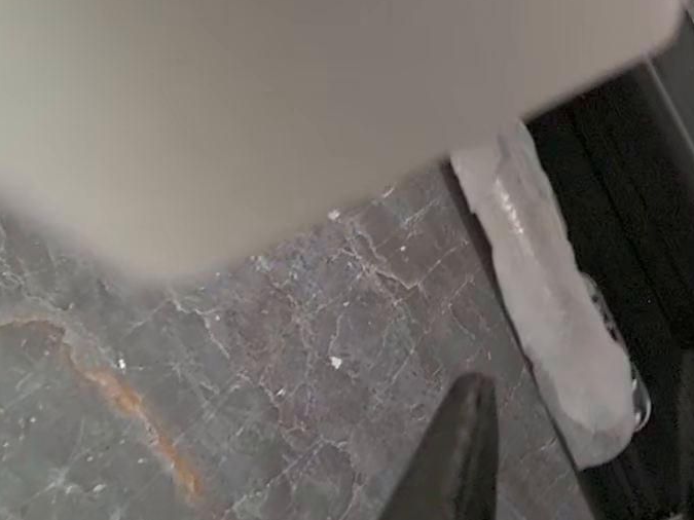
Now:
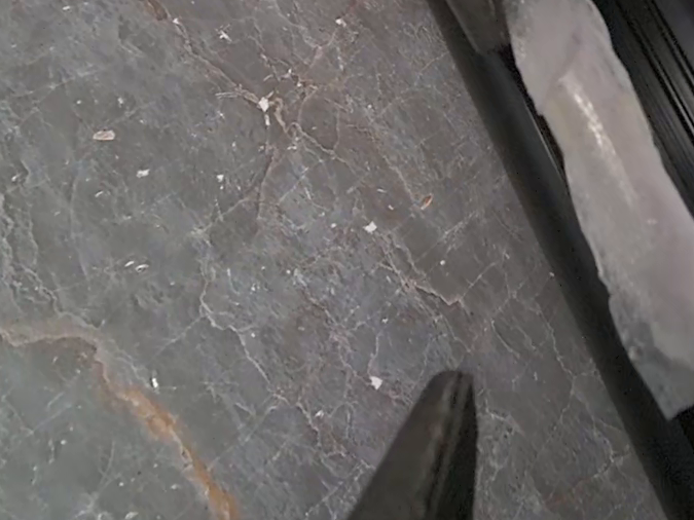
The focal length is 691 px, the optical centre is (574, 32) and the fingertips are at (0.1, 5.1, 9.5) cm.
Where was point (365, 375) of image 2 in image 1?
[326, 356]
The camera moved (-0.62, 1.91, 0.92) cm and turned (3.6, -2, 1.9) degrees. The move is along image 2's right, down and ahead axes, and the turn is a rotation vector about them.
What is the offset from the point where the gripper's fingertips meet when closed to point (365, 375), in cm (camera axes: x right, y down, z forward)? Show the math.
Match in image 1: (326, 356)
Lens distortion: small
With the camera's turn undone = (326, 356) rotated by (-3.6, 2, -1.9) degrees = (357, 414)
Disparity in y = 414 - 375 = 39 px
Pixels from centre = 414 - 32 = 382 px
Depth = (focal length × move down - pixels from centre × move ahead) / disparity = (691 × 1.91 - 382 × 0.92) / 39 = (1319.81 - 351.44) / 39 = 968.37 / 39 = 24.8 cm
Right of the camera ≈ -7.5 cm
Down from the camera ≈ 11.5 cm
From the fingertips = (right, down, depth) - fingertips = (-7.5, 11.5, 24.8) - (0.1, 5.1, 9.5) = (-7.6, 6.4, 15.3) cm
Between the fingers? no
